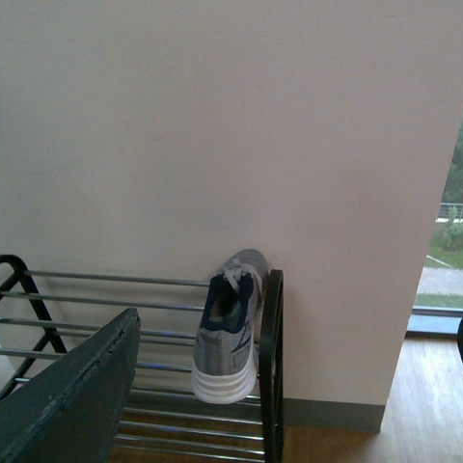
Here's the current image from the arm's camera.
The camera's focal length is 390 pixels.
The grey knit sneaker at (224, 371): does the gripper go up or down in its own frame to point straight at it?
For pointing at the grey knit sneaker at (224, 371), the required vertical shift in the gripper's own frame is down.

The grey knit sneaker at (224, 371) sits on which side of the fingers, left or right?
In this image, the grey knit sneaker at (224, 371) sits on the gripper's left.

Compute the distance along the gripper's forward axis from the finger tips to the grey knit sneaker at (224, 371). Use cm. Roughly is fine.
The forward distance from the fingertips along the tool axis to the grey knit sneaker at (224, 371) is 24 cm.

